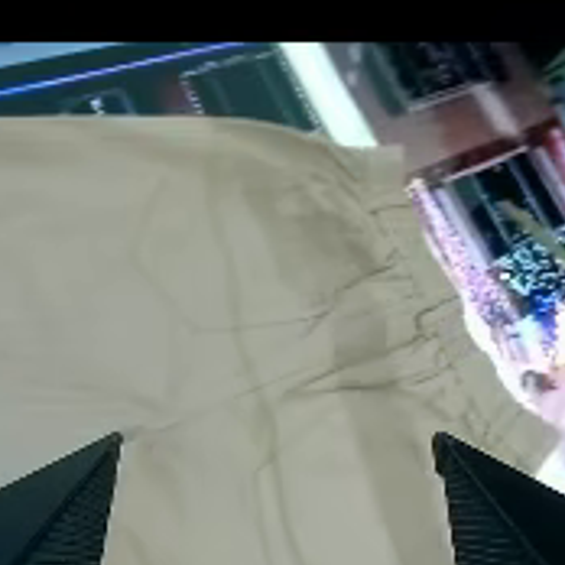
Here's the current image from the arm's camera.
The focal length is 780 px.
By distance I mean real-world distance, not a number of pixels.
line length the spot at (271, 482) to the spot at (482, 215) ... 29.7 cm
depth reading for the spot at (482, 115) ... 69.0 cm
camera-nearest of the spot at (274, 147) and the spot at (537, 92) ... The spot at (274, 147)
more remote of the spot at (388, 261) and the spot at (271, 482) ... The spot at (388, 261)
